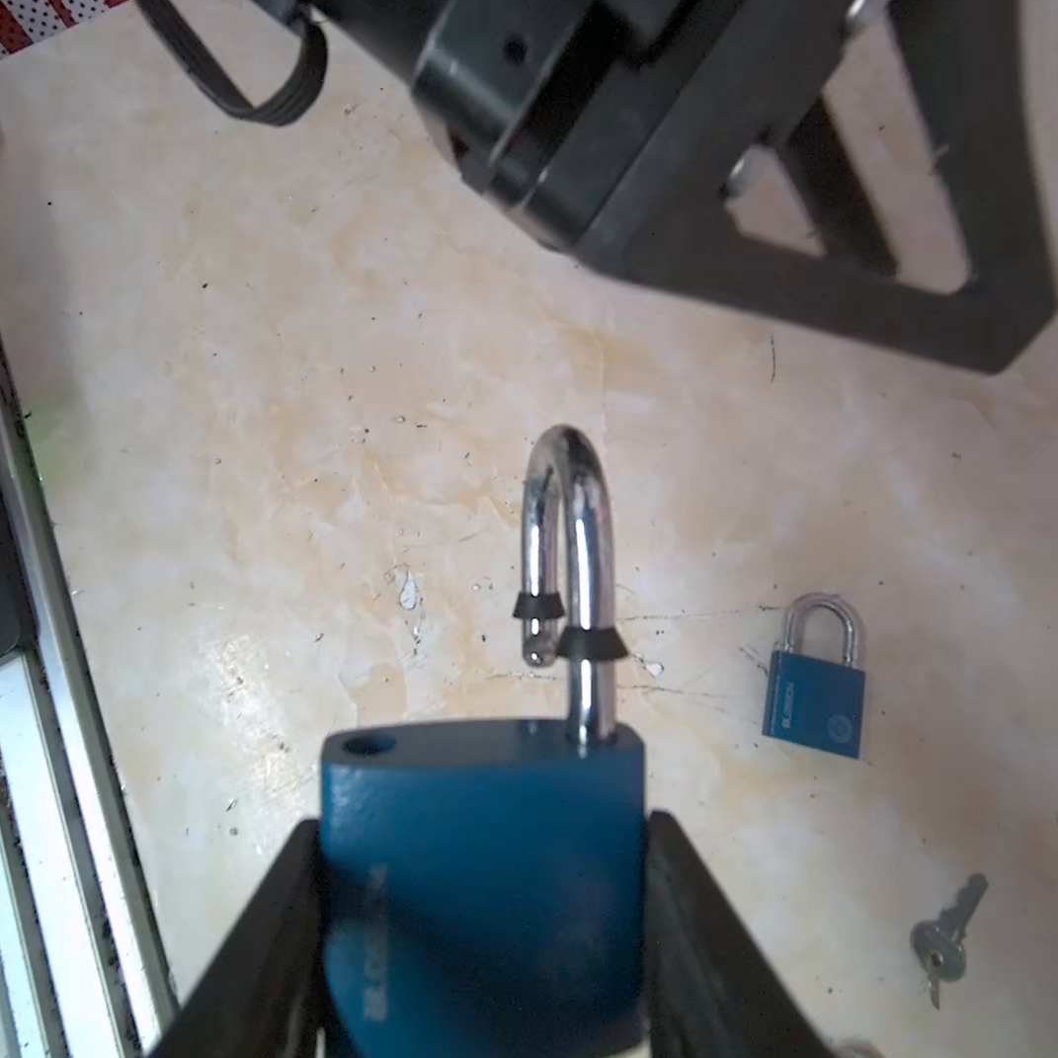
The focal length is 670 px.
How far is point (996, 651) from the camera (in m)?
0.292
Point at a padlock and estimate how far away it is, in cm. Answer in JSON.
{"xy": [817, 690], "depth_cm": 28.1}
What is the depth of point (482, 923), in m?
0.083
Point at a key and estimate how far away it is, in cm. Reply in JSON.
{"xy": [935, 936], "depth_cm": 26.6}
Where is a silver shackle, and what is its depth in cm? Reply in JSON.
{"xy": [567, 471], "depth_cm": 9.7}
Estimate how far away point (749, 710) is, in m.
0.294
